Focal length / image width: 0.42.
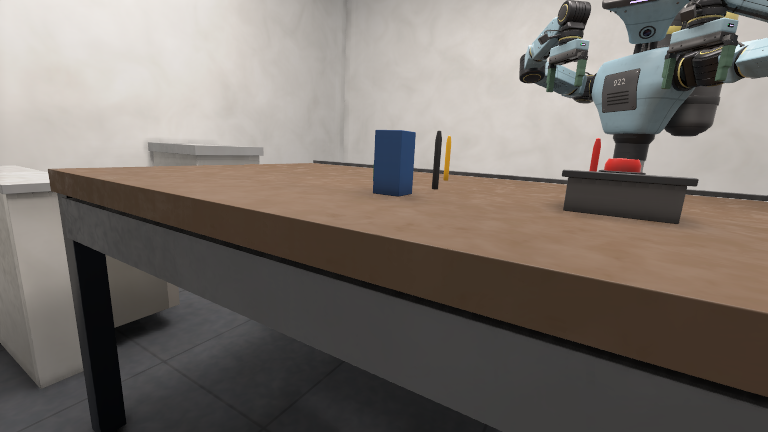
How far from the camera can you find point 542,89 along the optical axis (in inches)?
135.73

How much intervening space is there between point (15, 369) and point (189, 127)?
7.159ft

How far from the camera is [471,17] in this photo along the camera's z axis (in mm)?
3696

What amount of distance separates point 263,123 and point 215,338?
2.643m

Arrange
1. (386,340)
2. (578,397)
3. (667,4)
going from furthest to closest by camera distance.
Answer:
(667,4) → (386,340) → (578,397)

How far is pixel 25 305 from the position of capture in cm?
112.9

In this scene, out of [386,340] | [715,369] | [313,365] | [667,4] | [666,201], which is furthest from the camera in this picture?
[313,365]

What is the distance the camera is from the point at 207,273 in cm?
57.4

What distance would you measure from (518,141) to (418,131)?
1202 mm

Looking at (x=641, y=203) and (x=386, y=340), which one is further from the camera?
(x=641, y=203)

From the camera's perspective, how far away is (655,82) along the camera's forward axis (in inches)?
43.44

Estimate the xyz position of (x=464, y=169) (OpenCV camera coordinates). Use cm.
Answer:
(95.5, -55.1, 398.6)

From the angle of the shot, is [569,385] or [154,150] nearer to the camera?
[569,385]

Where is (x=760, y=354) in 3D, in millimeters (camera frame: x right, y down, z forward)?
(256, 94, 228)

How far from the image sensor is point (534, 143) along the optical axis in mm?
3560

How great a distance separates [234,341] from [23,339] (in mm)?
708

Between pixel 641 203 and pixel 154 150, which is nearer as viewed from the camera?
pixel 641 203

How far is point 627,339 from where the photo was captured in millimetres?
267

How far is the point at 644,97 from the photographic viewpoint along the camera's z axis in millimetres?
1140

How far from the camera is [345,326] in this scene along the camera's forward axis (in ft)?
1.403

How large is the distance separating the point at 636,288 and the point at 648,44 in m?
1.498

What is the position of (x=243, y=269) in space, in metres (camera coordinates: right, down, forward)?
(-0.217, 0.083, 0.520)

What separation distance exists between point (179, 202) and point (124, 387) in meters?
1.085
